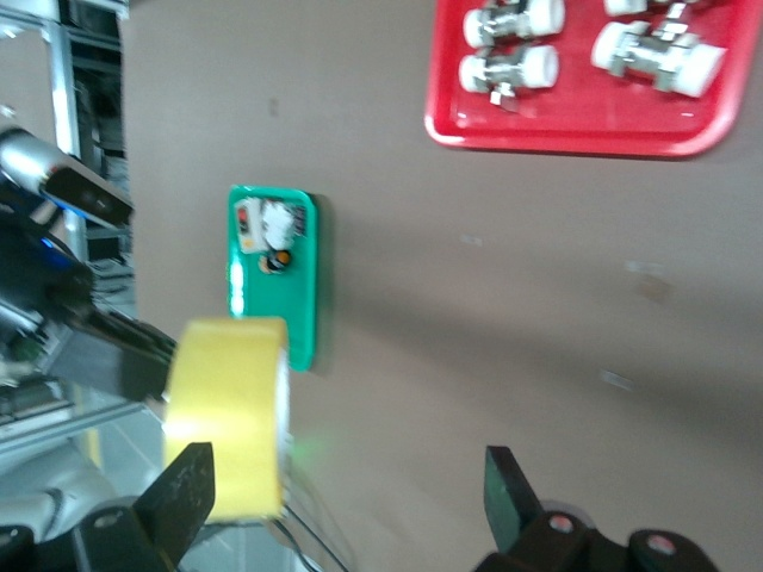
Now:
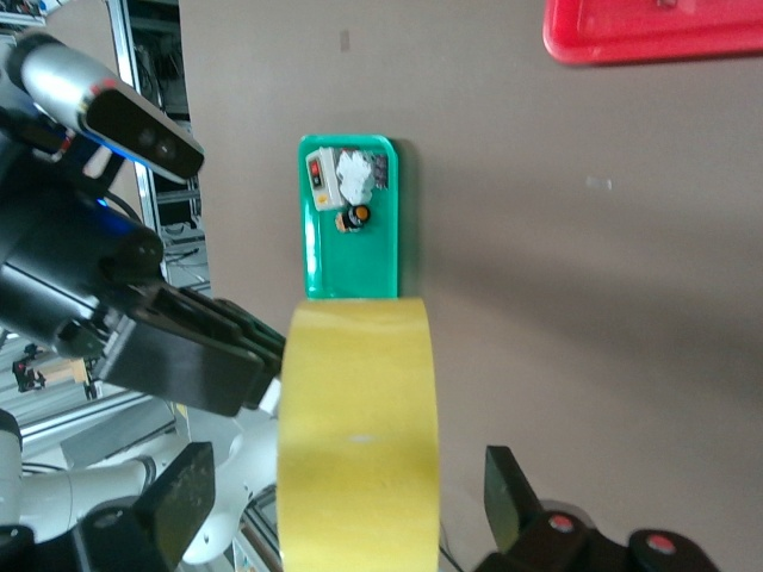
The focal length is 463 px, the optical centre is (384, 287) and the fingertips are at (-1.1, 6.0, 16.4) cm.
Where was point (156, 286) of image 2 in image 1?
[88, 309]
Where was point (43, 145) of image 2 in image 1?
[4, 201]
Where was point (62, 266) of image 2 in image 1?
[12, 289]
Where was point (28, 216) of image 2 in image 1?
out of view
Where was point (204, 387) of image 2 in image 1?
[122, 380]
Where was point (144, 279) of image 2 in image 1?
[78, 302]
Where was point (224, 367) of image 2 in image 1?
[139, 366]
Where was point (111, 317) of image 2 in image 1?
[51, 328]
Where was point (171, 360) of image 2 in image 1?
[98, 360]
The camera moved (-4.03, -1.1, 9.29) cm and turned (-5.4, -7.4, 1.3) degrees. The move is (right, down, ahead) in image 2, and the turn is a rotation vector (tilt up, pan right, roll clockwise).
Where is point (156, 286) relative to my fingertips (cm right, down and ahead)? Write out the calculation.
In image 1: (88, 309)
Lens distortion: small
With the camera's turn undone = (88, 309) rotated by (5.4, 7.4, -1.3) degrees = (166, 271)
Parallax in y = 271 - 286 = -15 px
Pixels from centre = 271 - 287 = -16 px
Depth = (focal length · move down - pixels from centre · move ahead) / parallax = (463 · (-1.1) - (-16) · 9.29) / (-15) = (-509.3 - (-148.64)) / (-15) = -360.66 / (-15) = 24.0 cm
Right of the camera = (x - centre x) · depth / focal length = (156 - 384) · 24.0 / 463 = -11.8 cm
Down from the camera = (y - centre y) · depth / focal length = (286 - 287) · 24.0 / 463 = -0.1 cm
Offset = (right, down, depth) - fingertips = (-11.8, -0.1, 24.0) - (-1.1, 6.0, 16.4) = (-10.7, -6.1, 7.6) cm
Between the fingers? no
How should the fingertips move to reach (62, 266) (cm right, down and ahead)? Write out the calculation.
In image 1: (12, 289)
Lens distortion: small
With the camera's turn undone = (12, 289) rotated by (5.4, 7.4, -1.3) degrees = (100, 254)
Parallax in x = 100 - 62 = 38 px
Pixels from centre = 100 - 384 = -284 px
Depth = (focal length · move right - pixels from centre · move ahead) / parallax = (463 · (-4.03) - (-284) · 9.29) / 38 = (-1865.89 - (-2638.36)) / 38 = 772.47 / 38 = 20.3 cm
Right of the camera ≈ -14.3 cm
Down from the camera ≈ -1.0 cm
Offset = (right, down, depth) - fingertips = (-14.3, -1.0, 20.3) - (-1.1, 6.0, 16.4) = (-13.2, -7.0, 3.9) cm
Between the fingers? no
